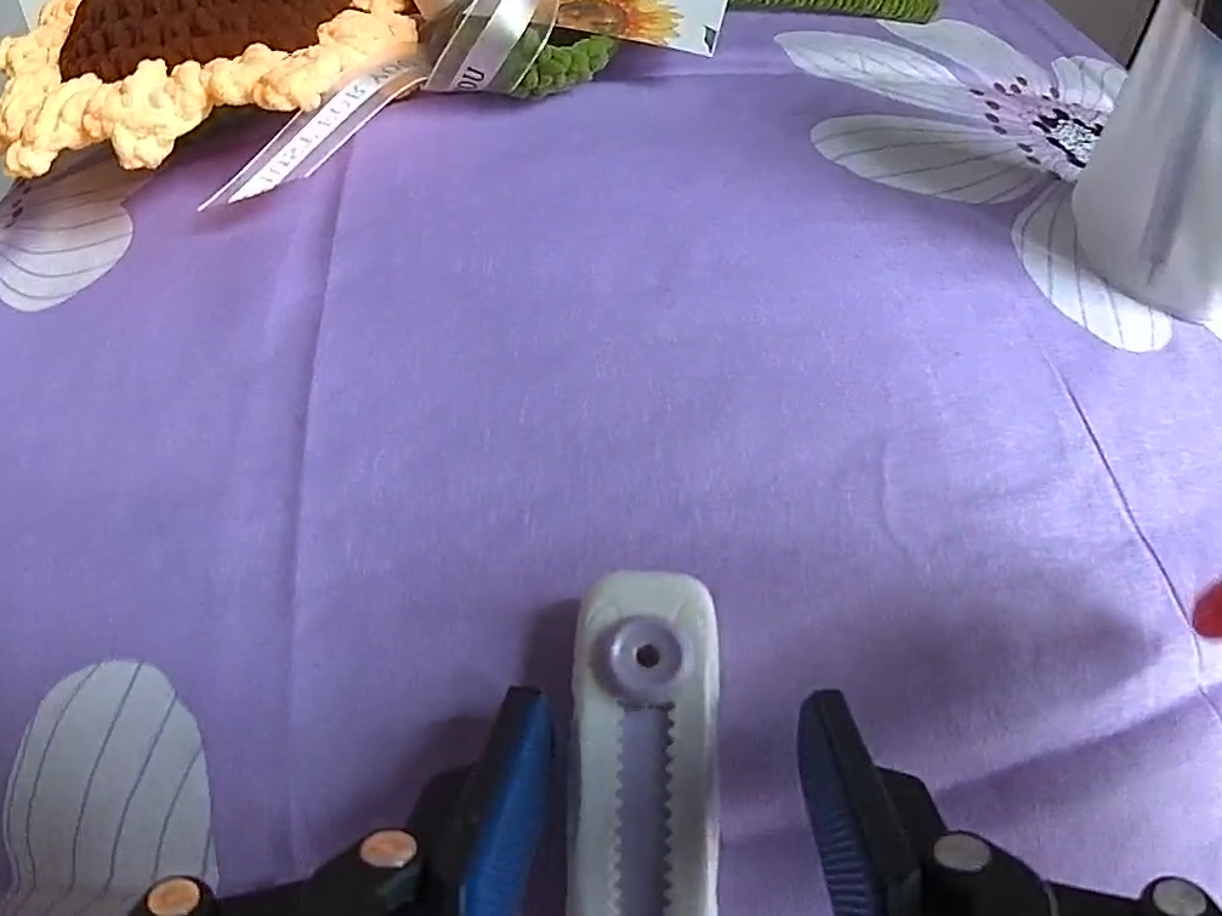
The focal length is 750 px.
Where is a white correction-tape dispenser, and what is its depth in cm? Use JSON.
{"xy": [644, 843], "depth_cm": 11.1}
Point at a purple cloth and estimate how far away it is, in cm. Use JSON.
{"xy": [233, 515], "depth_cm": 14.5}
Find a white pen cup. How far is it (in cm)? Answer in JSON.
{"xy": [1211, 159], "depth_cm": 15.8}
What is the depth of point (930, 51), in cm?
27.7
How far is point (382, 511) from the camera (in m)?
0.149
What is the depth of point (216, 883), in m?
0.108
